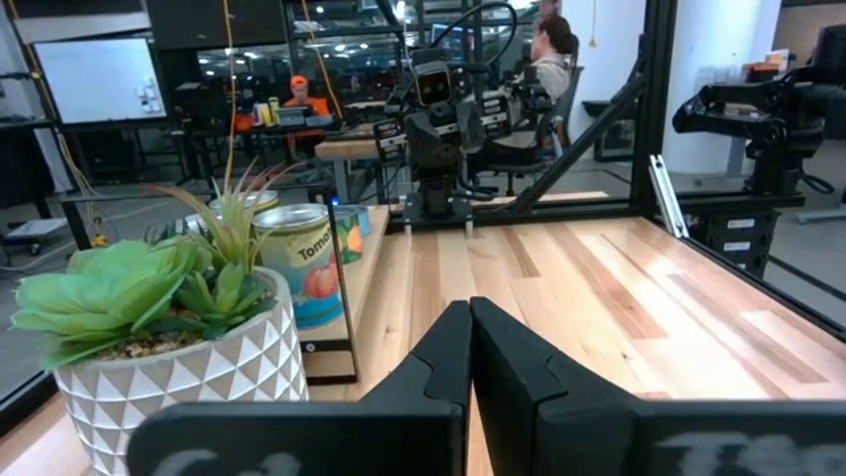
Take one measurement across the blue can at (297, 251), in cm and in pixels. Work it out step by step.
True size ≈ 11.0 cm
Opposite edges: (288, 206), (312, 327)
Size in the image = √((312 - 288)² + (327 - 206)²) = 123 px
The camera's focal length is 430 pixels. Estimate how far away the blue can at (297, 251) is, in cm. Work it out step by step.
Distance = focal length × true size / size in the image = 430 × 11.0 / 123 = 38.5 cm
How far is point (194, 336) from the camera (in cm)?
23.0
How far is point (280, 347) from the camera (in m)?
0.261
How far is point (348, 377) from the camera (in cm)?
38.3
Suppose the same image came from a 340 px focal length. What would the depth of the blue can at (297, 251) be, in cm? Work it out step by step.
Distance = focal length × true size / size in the image = 340 × 11.0 / 123 = 30.4 cm
